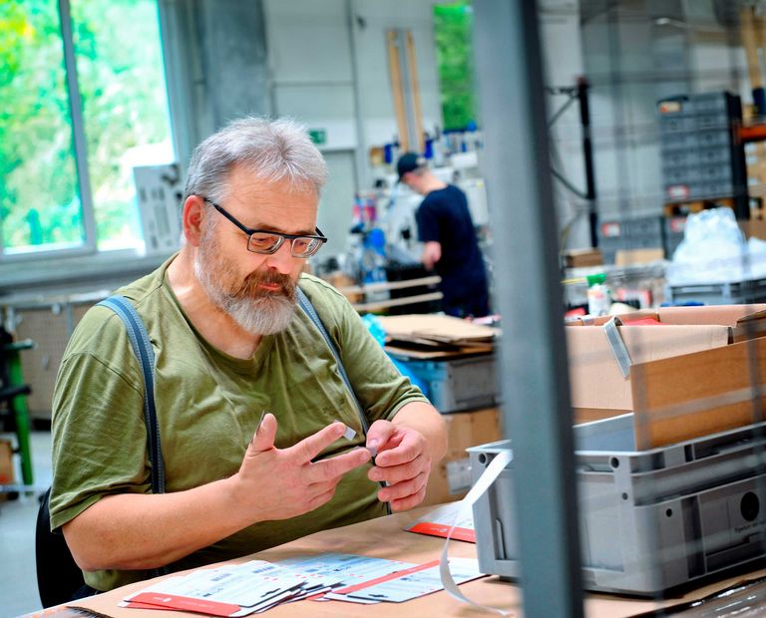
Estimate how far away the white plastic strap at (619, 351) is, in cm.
139.5
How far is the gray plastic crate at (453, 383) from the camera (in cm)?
347.1
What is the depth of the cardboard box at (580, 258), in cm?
520.7
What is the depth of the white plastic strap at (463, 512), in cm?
121.4
